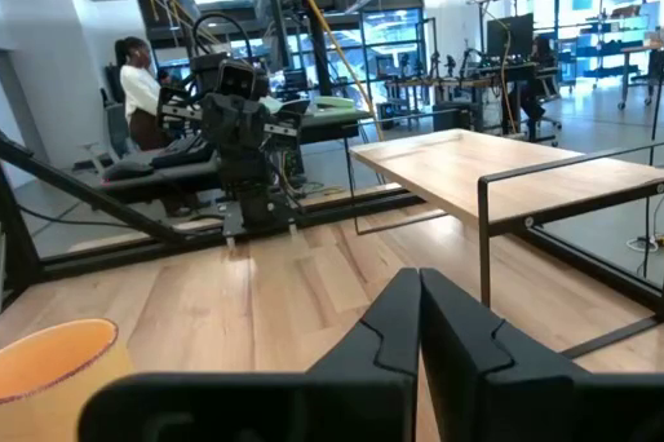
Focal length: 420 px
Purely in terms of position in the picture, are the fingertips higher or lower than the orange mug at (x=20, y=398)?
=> higher
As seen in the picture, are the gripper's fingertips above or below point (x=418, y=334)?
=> above
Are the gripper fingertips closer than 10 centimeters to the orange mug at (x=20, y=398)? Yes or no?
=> no
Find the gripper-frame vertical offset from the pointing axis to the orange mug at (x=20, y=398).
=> 13.0 centimeters down
